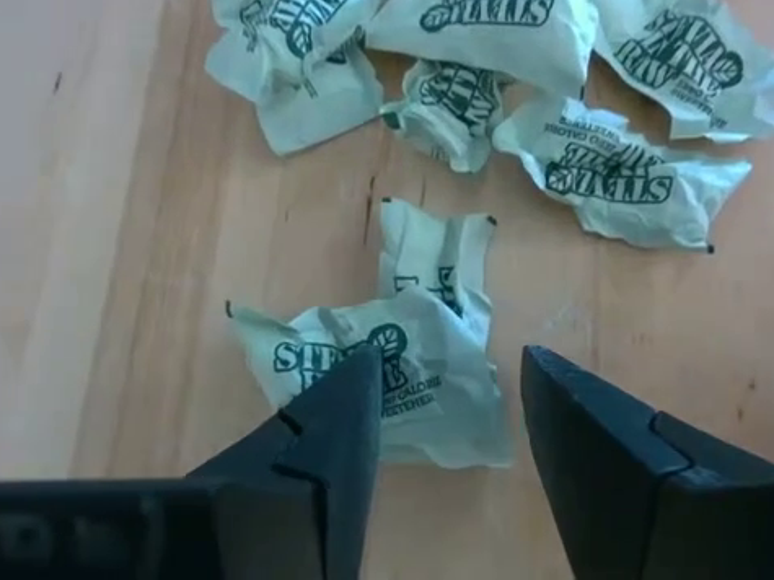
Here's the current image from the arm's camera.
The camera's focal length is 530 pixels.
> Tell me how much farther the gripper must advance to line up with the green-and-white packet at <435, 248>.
0.6 in
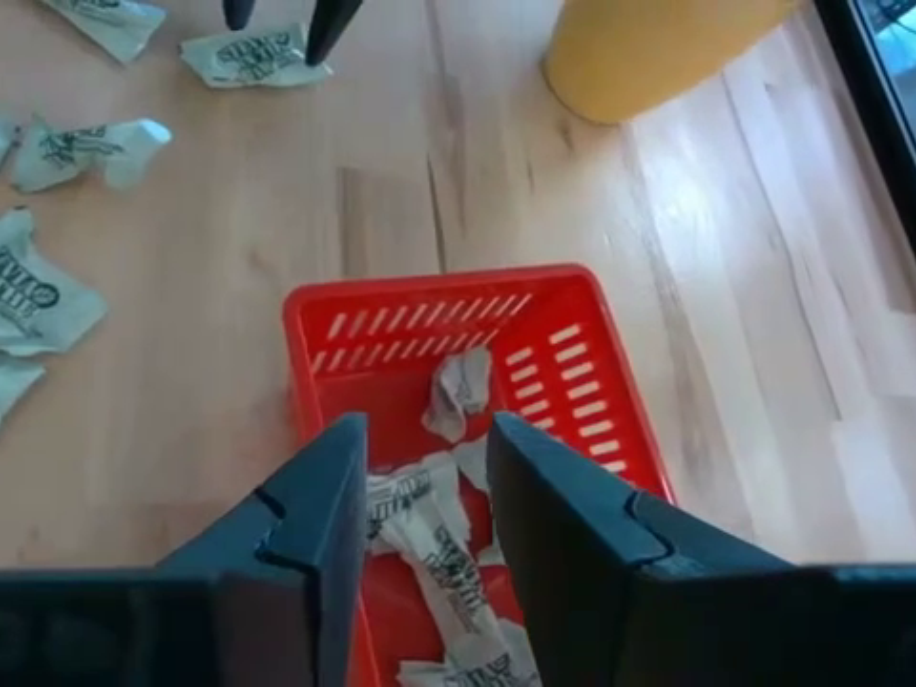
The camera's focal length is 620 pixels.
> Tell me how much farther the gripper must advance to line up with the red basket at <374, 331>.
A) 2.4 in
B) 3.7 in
B
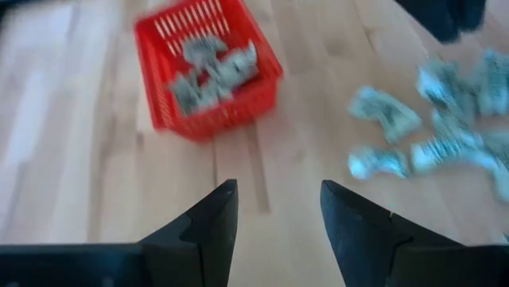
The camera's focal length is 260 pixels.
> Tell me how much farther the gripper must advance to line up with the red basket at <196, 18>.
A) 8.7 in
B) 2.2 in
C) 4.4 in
A
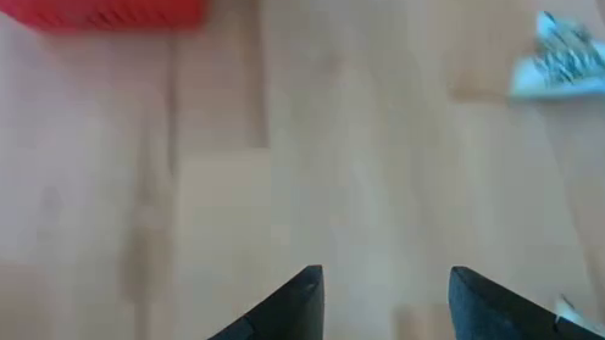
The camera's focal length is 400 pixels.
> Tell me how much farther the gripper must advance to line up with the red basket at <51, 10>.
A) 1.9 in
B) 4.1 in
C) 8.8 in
B
